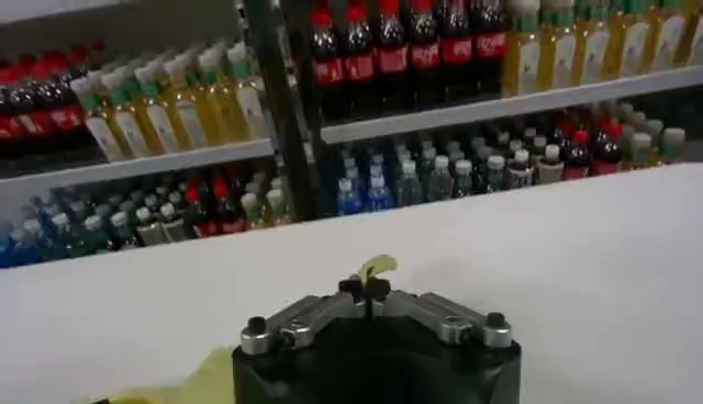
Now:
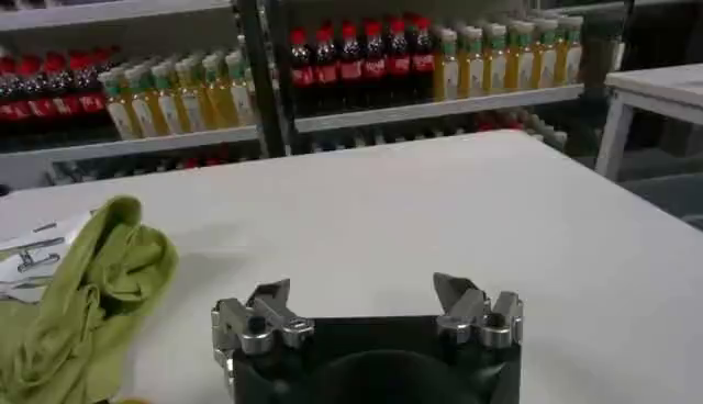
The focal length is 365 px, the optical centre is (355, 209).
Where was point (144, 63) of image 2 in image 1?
[129, 63]
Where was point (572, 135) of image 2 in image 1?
[688, 130]
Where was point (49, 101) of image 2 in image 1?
[16, 119]
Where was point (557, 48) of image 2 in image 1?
[684, 13]
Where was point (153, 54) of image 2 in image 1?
[144, 50]
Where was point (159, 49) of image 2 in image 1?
[153, 43]
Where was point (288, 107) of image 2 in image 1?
[311, 111]
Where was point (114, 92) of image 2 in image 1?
[92, 104]
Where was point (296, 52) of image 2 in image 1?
[319, 39]
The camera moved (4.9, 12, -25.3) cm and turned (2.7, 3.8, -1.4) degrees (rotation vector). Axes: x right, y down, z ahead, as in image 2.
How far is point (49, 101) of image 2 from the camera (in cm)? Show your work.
Match in image 1: (16, 119)
Lens distortion: small
With the camera's turn undone = (16, 119) rotated by (-2.7, -3.8, 1.4) degrees = (-25, 123)
Disparity in x = -25 − 49 = -74 px
Pixels from centre = -25 − 355 = -380 px
Depth = (focal length × move right − pixels from centre × move ahead) / disparity = (365 × 4.9 − (-380) × (-25.3)) / (-74) = (1788.5 − 9614) / (-74) = -7825.5 / (-74) = 105.8 cm
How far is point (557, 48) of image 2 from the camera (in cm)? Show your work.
Match in image 1: (684, 13)
Lens distortion: small
With the camera's turn undone = (684, 13) rotated by (-2.7, -3.8, 1.4) degrees = (640, 52)
Disparity in x = 640 − 557 = 83 px
Pixels from centre = 640 − 355 = 285 px
Depth = (focal length × move right − pixels from centre × move ahead) / disparity = (365 × 4.9 − 285 × (-25.3)) / 83 = (1788.5 − (-7210.5)) / 83 = 8999 / 83 = 108.4 cm
